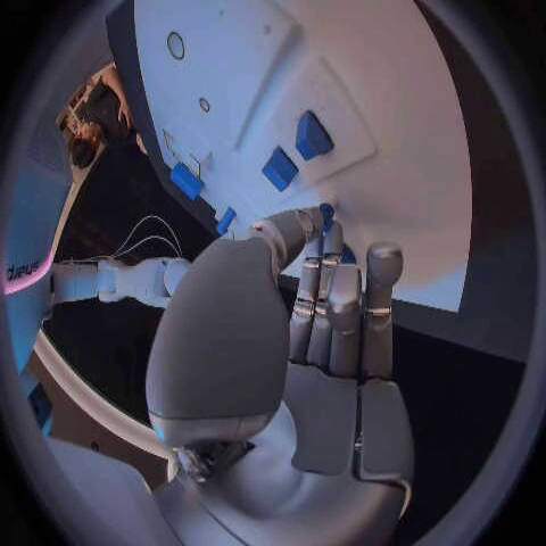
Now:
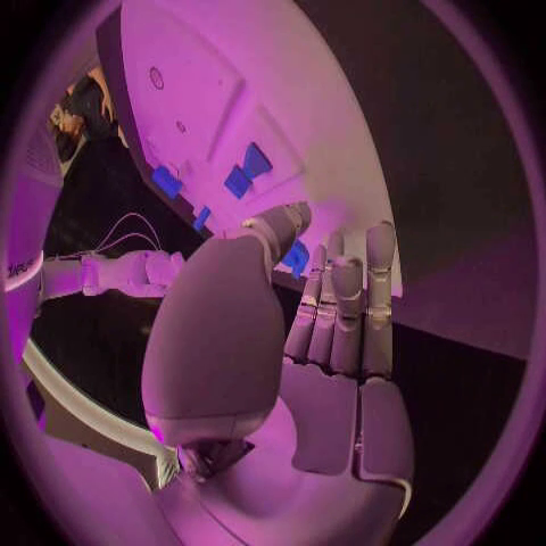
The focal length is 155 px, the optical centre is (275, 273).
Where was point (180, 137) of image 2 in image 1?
[203, 119]
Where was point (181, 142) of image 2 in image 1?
[204, 126]
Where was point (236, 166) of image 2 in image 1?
[278, 149]
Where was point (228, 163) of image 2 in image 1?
[266, 146]
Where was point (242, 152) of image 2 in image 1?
[291, 128]
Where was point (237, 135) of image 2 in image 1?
[284, 103]
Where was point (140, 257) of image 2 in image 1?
[158, 266]
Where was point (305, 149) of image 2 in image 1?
[381, 124]
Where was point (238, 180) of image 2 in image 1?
[281, 167]
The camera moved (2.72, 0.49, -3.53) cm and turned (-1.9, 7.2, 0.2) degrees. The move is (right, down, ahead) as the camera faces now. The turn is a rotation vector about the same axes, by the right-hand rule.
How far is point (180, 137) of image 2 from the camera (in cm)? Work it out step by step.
Same point in image 1: (203, 119)
Lens distortion: too large to triangulate
Depth ≈ 13.1 cm
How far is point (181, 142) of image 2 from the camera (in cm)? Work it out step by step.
Same point in image 1: (204, 126)
Lens distortion: too large to triangulate
Depth ≈ 13.9 cm
